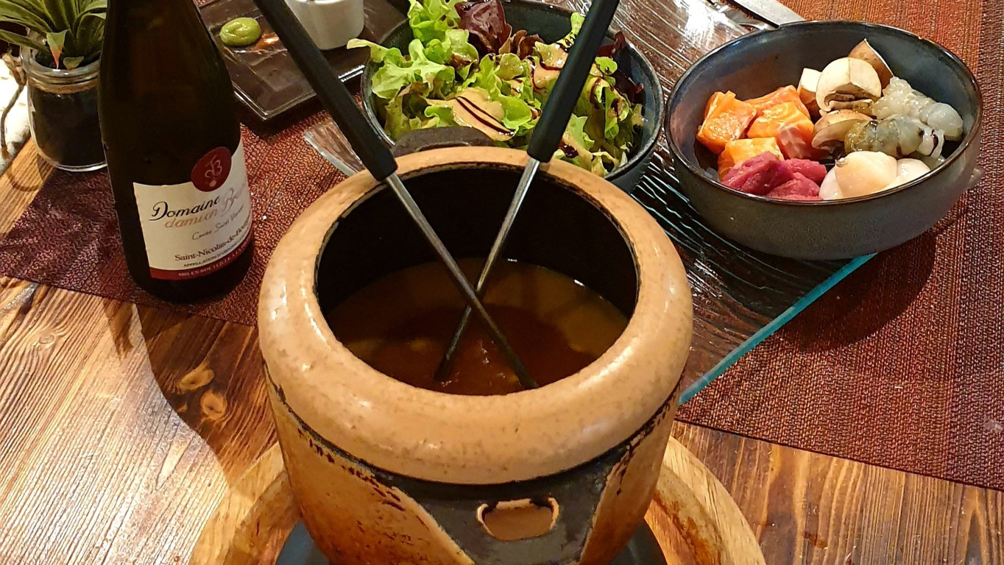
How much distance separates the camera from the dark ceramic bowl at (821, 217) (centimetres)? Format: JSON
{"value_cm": 73.9}
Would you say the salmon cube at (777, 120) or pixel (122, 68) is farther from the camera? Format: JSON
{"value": "salmon cube at (777, 120)"}
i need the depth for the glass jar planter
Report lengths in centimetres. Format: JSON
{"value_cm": 77.4}
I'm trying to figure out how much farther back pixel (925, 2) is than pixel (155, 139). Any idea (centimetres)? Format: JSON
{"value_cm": 25.8}
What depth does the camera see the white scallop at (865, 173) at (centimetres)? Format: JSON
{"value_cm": 76.6}
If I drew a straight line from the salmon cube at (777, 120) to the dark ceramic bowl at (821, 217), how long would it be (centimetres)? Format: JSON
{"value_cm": 11.7}
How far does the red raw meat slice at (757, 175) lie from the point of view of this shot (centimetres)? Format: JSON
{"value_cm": 78.5}
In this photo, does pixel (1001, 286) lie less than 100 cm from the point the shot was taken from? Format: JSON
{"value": true}
